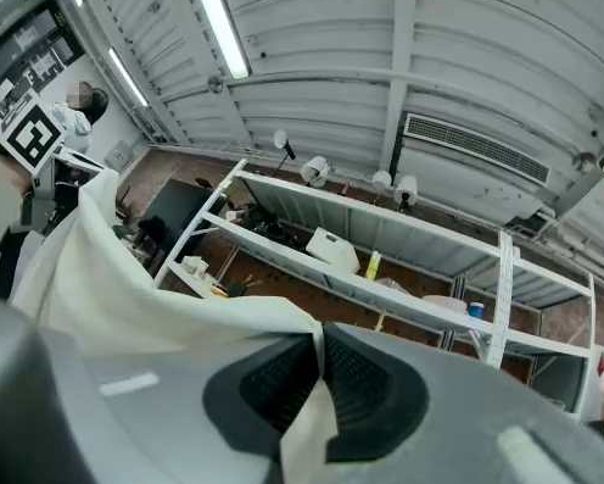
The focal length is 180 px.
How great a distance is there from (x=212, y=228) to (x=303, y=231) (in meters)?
0.795

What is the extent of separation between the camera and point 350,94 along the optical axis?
129.2 centimetres

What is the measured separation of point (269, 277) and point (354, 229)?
85.2cm

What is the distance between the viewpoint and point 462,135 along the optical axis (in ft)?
2.921

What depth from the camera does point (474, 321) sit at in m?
0.595

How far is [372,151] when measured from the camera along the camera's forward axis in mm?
1719

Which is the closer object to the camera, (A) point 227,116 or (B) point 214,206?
(B) point 214,206

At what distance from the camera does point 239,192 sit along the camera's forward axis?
86.12 inches

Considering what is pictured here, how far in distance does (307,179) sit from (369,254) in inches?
31.59

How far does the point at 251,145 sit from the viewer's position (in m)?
2.522

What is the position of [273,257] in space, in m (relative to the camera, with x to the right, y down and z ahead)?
(-0.228, 0.126, 1.461)

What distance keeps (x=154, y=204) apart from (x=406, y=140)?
103.98 inches

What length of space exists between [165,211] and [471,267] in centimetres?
273.4

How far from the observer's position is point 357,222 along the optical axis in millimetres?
1187

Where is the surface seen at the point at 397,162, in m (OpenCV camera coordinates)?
(0.816, -0.687, 1.372)

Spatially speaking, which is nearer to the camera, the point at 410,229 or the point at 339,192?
the point at 410,229

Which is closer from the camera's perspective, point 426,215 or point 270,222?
point 270,222

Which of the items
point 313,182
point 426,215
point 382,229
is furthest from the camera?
point 426,215

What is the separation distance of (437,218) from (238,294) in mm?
1850

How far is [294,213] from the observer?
1.570 m

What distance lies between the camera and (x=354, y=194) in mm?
1846

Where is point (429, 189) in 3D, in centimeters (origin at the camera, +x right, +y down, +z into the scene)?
(114.0, -47.1, 138.2)

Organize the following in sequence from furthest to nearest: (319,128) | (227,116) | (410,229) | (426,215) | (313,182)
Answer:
1. (227,116)
2. (319,128)
3. (426,215)
4. (313,182)
5. (410,229)
